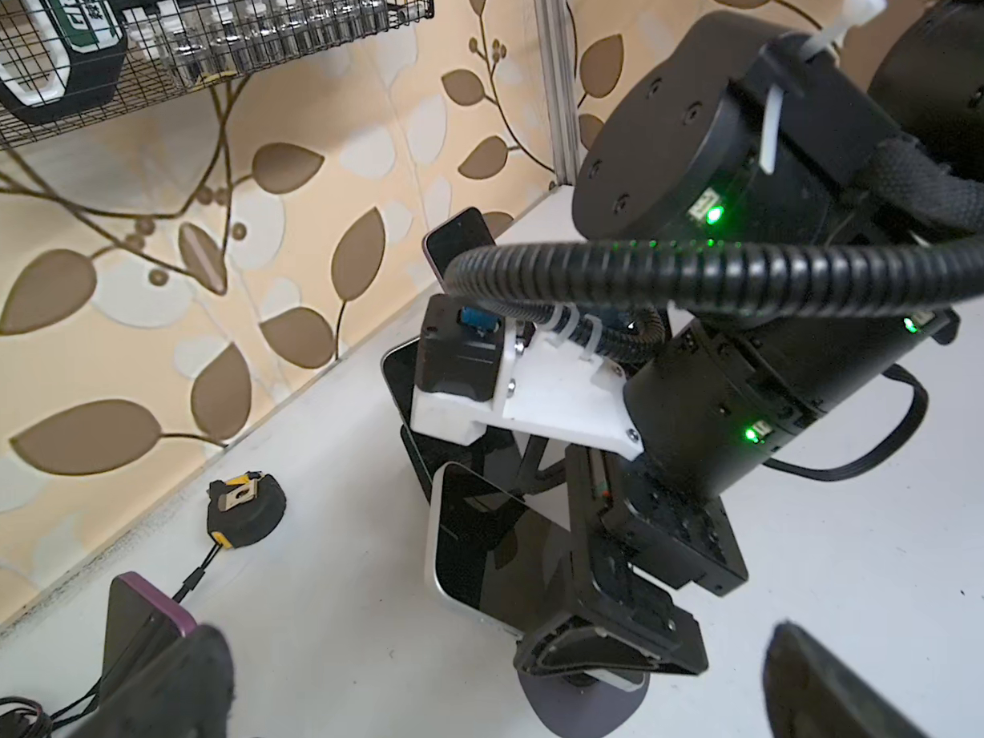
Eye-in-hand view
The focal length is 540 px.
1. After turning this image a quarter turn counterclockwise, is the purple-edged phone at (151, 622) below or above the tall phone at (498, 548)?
Below
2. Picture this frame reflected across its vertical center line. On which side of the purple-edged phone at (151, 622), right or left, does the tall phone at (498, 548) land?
Left
